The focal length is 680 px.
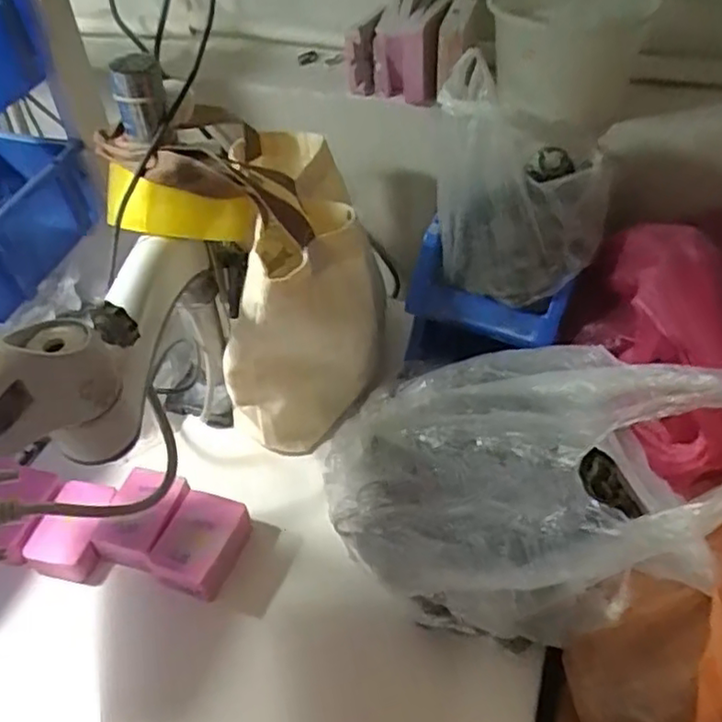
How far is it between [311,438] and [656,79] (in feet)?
1.428

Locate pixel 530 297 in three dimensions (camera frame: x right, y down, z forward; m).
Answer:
(0.133, -0.050, 0.536)

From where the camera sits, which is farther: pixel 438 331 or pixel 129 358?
pixel 438 331

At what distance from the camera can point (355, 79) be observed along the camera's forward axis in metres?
0.637

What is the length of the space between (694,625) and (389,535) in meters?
0.168

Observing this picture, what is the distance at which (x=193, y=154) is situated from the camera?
0.458 metres

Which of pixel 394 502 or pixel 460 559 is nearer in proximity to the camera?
pixel 460 559

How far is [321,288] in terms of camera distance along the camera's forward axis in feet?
1.622

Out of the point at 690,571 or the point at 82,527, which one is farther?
the point at 82,527

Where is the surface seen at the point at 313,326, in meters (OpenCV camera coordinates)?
(-0.035, -0.026, 0.512)

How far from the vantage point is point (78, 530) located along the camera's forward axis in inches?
20.09

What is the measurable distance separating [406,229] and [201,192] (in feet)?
1.153

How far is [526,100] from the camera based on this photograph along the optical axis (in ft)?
1.871

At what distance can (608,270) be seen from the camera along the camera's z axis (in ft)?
1.710

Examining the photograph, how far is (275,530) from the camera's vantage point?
1.787ft

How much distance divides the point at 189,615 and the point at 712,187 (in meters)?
0.545

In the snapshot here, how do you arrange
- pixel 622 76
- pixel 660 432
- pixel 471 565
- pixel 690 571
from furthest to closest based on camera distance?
1. pixel 622 76
2. pixel 660 432
3. pixel 471 565
4. pixel 690 571

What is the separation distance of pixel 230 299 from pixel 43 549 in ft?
0.774

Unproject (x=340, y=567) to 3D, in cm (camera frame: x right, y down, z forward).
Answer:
(-1.5, 15.3, 50.7)

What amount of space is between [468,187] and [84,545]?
1.288 feet

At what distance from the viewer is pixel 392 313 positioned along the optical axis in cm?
77.8

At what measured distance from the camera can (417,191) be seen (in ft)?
2.503

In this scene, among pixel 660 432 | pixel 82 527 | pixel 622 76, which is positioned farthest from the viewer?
pixel 622 76
